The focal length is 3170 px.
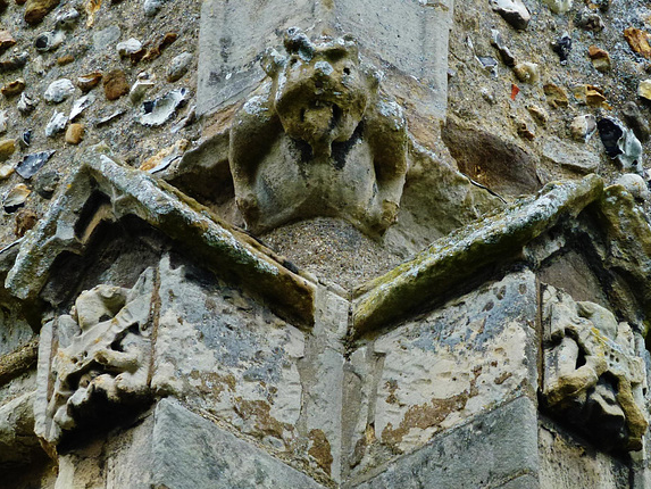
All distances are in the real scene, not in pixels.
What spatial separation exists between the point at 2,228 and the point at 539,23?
188cm

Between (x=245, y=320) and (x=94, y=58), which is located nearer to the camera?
(x=245, y=320)

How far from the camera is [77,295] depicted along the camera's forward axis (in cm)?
771

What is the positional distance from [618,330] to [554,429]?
691 mm

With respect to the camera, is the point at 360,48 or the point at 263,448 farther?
the point at 360,48

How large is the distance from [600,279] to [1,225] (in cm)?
309

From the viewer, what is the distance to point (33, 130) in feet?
34.6

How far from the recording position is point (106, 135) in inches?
392

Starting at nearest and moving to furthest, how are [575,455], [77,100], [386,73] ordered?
[575,455] < [386,73] < [77,100]

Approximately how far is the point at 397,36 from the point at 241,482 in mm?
2705

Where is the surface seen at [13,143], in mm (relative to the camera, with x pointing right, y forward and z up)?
(-1044, 10604, 336)

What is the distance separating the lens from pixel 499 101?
31.3 ft

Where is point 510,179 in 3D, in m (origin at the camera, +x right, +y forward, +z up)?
(0.54, 9.26, 0.19)

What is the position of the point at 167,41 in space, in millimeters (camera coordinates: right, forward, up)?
(-501, 10072, 644)

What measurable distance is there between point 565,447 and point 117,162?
1.42 m

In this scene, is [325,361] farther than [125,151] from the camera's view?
No

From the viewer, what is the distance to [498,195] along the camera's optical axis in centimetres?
900

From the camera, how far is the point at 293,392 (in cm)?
711

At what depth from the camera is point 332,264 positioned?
7898 millimetres

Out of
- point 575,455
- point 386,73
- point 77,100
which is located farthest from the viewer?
point 77,100

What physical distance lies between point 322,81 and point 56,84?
3.25 metres

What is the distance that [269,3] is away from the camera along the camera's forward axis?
9.13 m

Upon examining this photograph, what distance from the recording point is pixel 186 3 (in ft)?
33.2
